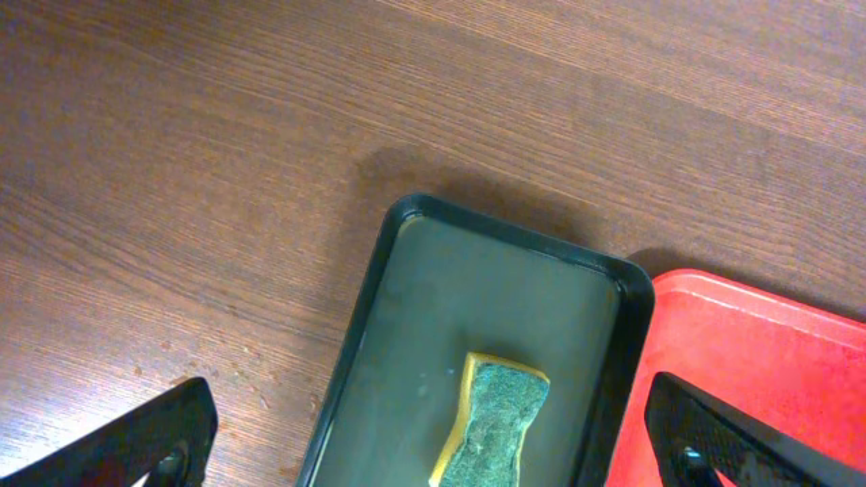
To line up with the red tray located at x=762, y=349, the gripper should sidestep right.
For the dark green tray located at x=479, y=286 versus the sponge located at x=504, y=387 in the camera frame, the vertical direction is up.
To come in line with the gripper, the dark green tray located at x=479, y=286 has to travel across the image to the left.
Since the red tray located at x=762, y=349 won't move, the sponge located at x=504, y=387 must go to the right in the image to meet it.
